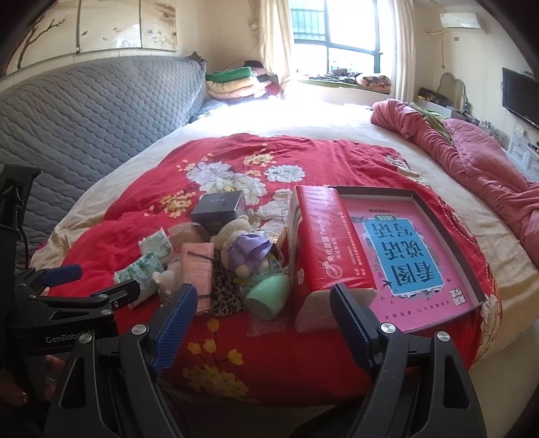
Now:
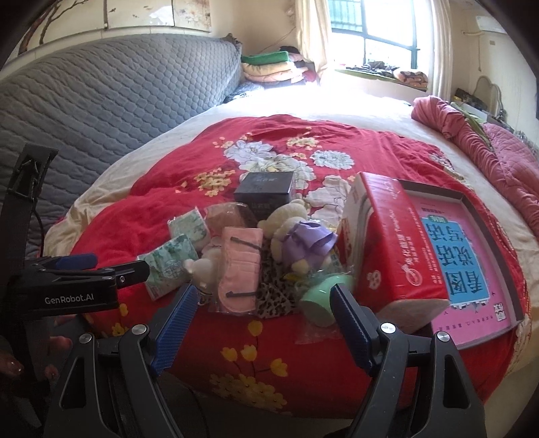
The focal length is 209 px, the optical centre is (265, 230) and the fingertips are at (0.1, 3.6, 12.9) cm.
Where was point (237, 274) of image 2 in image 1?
[194, 281]
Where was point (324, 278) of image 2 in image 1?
[263, 279]
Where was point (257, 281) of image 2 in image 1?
[211, 286]
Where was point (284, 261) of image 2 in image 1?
[231, 268]
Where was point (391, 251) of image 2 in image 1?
[314, 252]
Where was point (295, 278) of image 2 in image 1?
[241, 281]
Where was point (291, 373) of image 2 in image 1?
[247, 361]
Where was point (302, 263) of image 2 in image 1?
[242, 268]
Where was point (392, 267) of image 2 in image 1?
[313, 265]
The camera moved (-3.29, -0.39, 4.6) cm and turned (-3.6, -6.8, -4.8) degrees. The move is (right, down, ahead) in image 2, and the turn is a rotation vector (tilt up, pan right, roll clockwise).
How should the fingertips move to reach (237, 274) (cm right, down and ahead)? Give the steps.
Match in image 1: (194, 281)
Lens distortion: too large to triangulate
Depth by eye ≈ 19.4 cm
Right of the camera = (x - centre x) × depth / focal length = (237 - 265) × 19.4 / 209 = -2.6 cm
Down from the camera = (y - centre y) × depth / focal length = (274 - 230) × 19.4 / 209 = 4.1 cm
From the fingertips = (right, down, depth) - fingertips = (-2.6, 4.1, 19.4) - (0.1, 3.6, 12.9) = (-2.7, 0.5, 6.5) cm
Between the fingers? no
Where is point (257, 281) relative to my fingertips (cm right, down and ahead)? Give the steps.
Match in image 1: (211, 286)
Lens distortion: too large to triangulate
Depth by eye ≈ 19.9 cm
Right of the camera = (x - centre x) × depth / focal length = (257 - 265) × 19.9 / 209 = -0.8 cm
Down from the camera = (y - centre y) × depth / focal length = (281 - 230) × 19.9 / 209 = 4.9 cm
From the fingertips = (right, down, depth) - fingertips = (-0.8, 4.9, 19.9) - (0.1, 3.6, 12.9) = (-0.9, 1.3, 7.0) cm
Between the fingers? no
